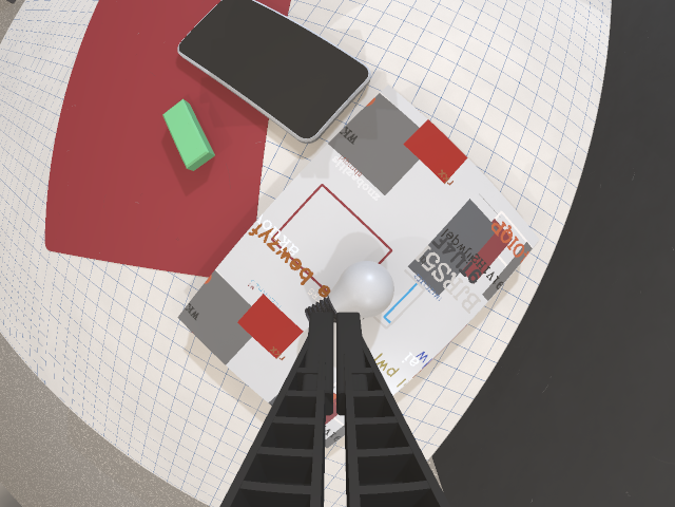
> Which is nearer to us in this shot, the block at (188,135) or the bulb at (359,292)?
bulb
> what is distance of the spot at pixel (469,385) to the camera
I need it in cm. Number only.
22.5
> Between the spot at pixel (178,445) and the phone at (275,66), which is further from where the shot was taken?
spot at pixel (178,445)
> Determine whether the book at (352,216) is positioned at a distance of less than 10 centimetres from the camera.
No.
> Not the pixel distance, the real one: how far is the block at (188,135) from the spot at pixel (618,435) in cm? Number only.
50.9
